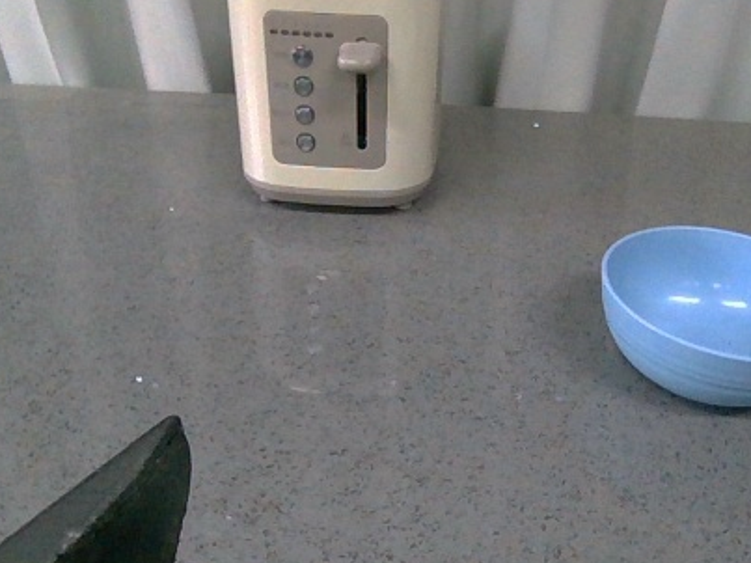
approach-axis distance from fingertips to the blue bowl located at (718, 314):
306 mm
